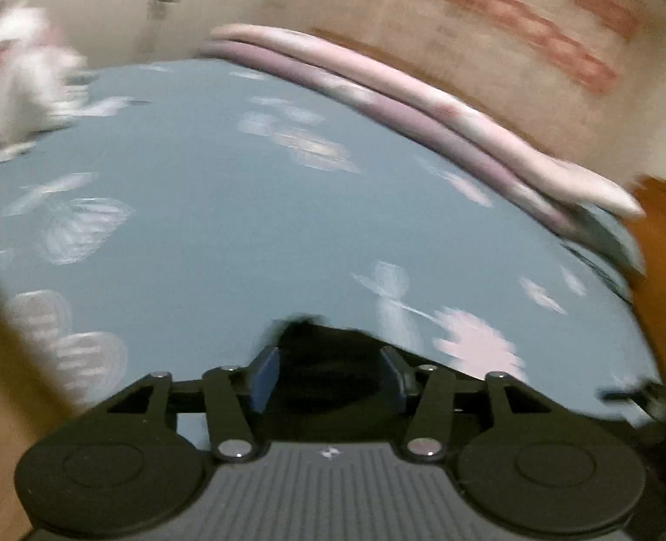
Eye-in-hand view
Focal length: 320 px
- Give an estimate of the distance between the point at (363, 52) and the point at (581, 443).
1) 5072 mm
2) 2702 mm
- 2)
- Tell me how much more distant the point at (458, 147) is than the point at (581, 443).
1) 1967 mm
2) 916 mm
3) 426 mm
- 2)
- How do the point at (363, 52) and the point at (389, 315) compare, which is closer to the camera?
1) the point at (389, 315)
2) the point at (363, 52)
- 1)
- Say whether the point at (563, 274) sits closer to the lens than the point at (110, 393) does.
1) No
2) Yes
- 1)
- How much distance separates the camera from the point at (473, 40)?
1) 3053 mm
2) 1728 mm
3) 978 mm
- 2)
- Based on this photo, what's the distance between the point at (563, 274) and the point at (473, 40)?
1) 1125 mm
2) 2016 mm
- 2)
